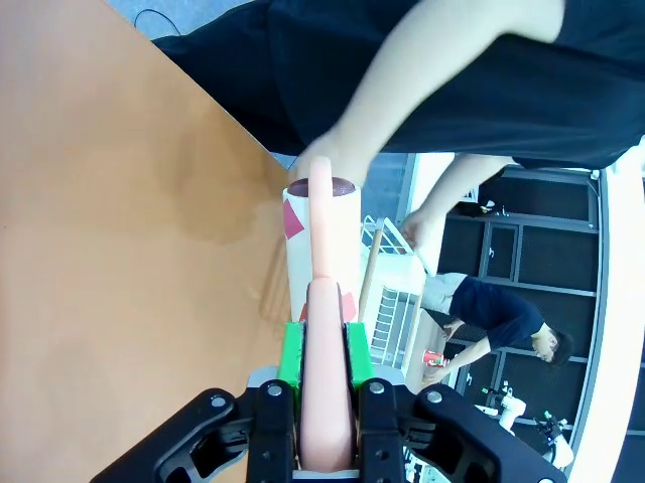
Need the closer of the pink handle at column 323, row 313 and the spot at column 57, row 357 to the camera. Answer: The pink handle at column 323, row 313
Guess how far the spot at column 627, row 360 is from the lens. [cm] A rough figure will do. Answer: About 314 cm
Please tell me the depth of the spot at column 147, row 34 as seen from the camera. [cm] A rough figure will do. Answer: About 108 cm
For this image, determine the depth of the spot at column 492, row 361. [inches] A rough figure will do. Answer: About 166 in
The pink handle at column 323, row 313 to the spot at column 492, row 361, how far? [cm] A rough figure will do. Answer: About 485 cm
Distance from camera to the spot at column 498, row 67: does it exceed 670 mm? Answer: No
